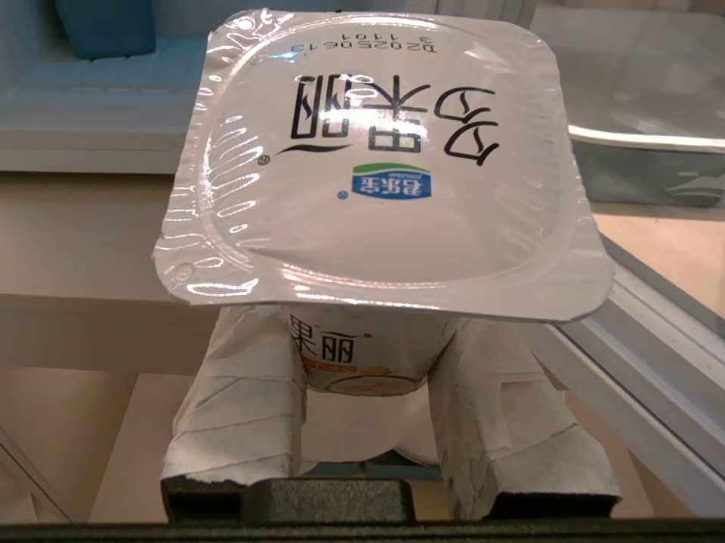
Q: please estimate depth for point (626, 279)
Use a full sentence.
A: Relative to the camera, point (626, 279) sits at a depth of 25.7 centimetres.
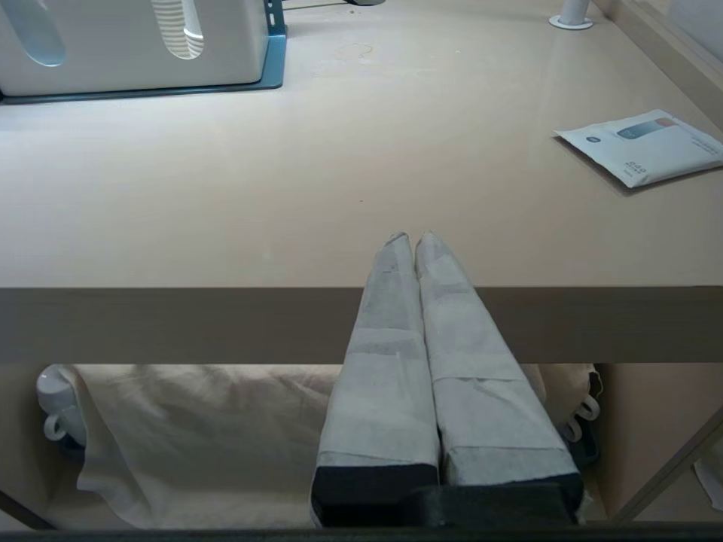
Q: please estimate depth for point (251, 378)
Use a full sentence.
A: Relative to the camera, point (251, 378) sits at a depth of 64.7 centimetres.
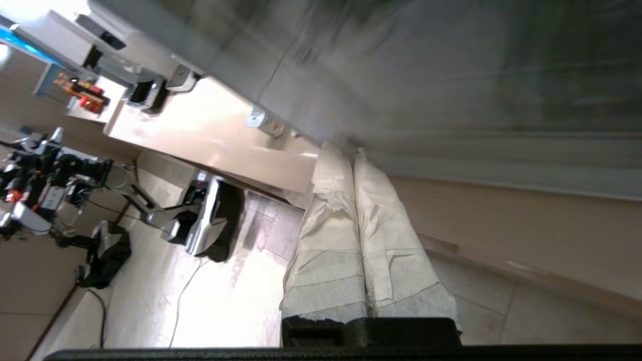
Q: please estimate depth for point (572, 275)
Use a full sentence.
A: Relative to the camera, point (572, 275) sits at a depth of 29.5 centimetres.
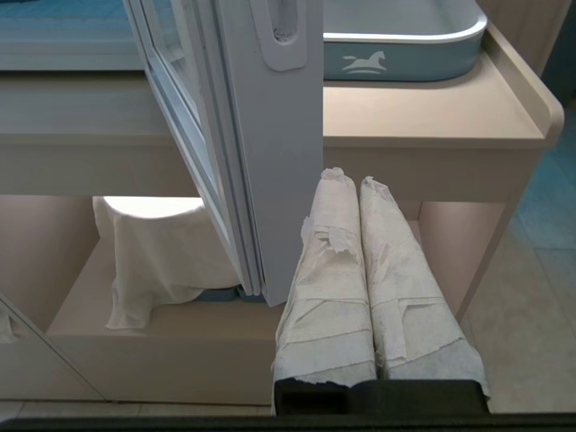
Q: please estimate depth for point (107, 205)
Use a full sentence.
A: Relative to the camera, point (107, 205) sits at a depth of 75.6 centimetres.
